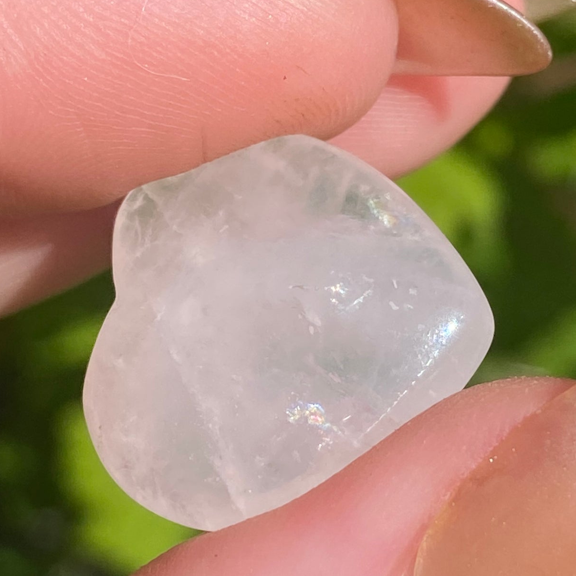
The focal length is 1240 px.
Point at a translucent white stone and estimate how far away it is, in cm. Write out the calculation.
Location: (271, 329)
Edges: (103, 458), (423, 215)
Apparent size = sqrt((423 - 103)^2 + (458 - 215)^2) = 402 px
Real size: about 2.0 cm
Distance from the camera = focal length * real size / apparent size = 1240 * 2.0 / 402 = 6.2 cm
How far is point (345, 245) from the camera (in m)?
0.063
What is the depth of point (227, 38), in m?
0.063
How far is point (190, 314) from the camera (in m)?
0.062
